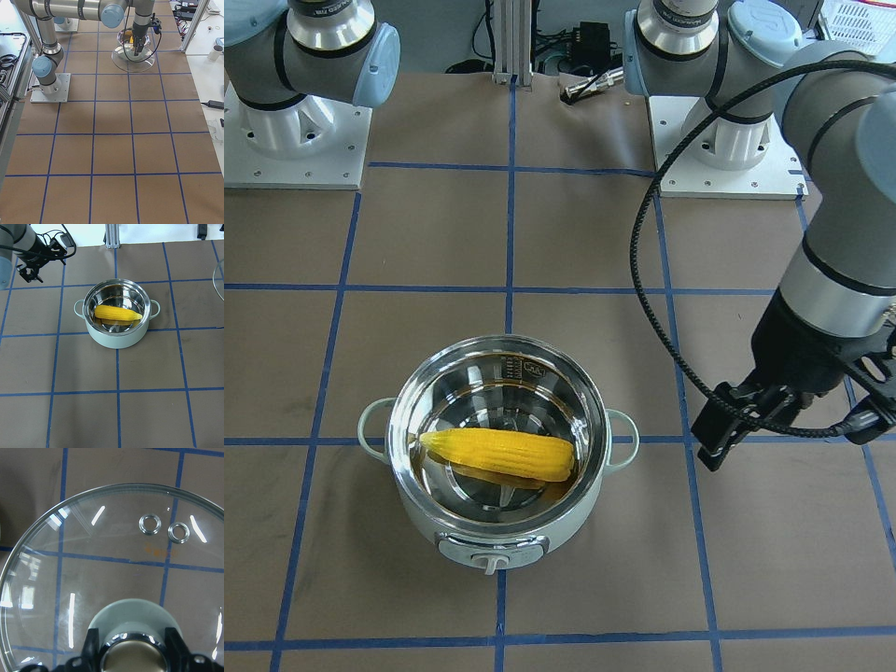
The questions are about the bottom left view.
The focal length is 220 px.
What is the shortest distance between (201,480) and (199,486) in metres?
0.012

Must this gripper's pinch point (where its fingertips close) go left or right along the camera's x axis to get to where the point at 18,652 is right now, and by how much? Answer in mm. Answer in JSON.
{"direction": "left", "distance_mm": 102}

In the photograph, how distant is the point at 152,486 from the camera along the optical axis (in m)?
0.180

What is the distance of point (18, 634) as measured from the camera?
208mm

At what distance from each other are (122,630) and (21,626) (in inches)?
4.80

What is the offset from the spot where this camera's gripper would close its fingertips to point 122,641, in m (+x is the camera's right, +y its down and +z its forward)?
(-0.009, -0.011, -0.032)

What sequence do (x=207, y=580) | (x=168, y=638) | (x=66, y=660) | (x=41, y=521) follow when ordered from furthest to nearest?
(x=207, y=580), (x=66, y=660), (x=41, y=521), (x=168, y=638)

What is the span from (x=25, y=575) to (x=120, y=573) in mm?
250

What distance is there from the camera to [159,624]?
0.481 ft

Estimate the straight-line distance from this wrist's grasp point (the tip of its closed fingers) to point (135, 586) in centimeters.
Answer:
29.5

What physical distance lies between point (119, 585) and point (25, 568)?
0.253 meters

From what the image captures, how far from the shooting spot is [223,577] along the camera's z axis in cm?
42.1

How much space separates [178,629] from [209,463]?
1.328 ft

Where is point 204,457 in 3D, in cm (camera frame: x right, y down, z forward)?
(18.8, -20.8, 43.2)

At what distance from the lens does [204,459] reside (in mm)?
433

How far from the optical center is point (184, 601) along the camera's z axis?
466mm

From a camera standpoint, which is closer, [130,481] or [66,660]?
[66,660]

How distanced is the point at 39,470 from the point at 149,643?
432mm

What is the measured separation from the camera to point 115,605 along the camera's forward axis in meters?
0.153

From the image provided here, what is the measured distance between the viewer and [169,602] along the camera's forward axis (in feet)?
1.568

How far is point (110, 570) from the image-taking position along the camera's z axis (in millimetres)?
418

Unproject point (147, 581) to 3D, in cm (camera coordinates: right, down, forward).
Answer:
(7.7, 4.6, 46.6)

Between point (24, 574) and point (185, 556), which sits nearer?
point (24, 574)

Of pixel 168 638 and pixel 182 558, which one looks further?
pixel 182 558

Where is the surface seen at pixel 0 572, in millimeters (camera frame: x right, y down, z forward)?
(-251, 27, 491)

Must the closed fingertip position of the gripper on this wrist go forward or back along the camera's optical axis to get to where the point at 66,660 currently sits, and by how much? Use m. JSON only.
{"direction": "forward", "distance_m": 0.077}

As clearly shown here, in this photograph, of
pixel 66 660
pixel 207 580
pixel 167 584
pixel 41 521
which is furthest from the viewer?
pixel 167 584
